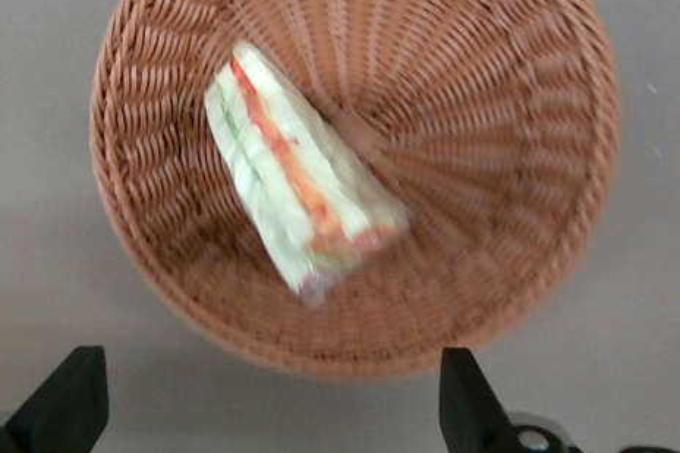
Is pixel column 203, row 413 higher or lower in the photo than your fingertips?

Pixel column 203, row 413 is lower in the photo.

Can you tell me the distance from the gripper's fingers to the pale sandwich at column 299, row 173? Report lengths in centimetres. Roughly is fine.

It measures 12cm.

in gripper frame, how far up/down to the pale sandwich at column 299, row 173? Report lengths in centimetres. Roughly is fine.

The TCP, moving up or down in the tool frame to center on the pale sandwich at column 299, row 173, needs to go 3cm up.

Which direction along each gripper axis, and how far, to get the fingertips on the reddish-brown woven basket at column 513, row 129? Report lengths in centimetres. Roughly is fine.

You'd move 13cm to the right, 5cm up and 20cm forward.

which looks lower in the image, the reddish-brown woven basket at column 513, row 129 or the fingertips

The fingertips are lower in the image.

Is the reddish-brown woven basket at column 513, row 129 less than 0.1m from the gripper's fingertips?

No

